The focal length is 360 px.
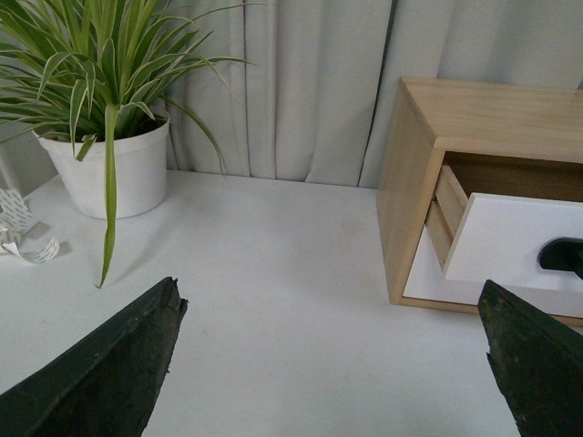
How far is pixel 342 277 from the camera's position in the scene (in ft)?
1.539

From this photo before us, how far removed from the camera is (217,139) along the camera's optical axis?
64.3cm

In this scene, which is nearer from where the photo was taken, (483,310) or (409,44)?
(483,310)

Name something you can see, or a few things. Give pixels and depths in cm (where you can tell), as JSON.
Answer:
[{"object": "plant", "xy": [110, 164], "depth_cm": 39.8}, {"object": "cabinet", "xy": [410, 191]}, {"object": "drawer", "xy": [515, 240], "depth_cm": 26.7}]

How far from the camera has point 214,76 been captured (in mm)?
572

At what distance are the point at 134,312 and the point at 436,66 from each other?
22.32 inches

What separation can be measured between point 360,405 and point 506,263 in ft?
0.579

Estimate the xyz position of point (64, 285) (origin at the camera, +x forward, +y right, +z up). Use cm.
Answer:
(42.6, -26.8, -7.3)

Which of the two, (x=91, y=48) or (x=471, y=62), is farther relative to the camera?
(x=471, y=62)

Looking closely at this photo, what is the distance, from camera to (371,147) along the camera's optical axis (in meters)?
0.613

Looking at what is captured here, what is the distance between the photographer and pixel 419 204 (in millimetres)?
351

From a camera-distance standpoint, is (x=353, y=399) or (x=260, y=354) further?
(x=260, y=354)

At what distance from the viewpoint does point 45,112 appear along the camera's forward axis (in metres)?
0.455

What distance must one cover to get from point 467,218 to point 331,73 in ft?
1.211

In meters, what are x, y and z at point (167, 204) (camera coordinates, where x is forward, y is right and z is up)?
(0.592, -0.202, 0.031)

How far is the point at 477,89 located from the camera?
0.492m

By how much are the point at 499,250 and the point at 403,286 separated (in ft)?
0.487

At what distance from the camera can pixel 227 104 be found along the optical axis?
59.8cm
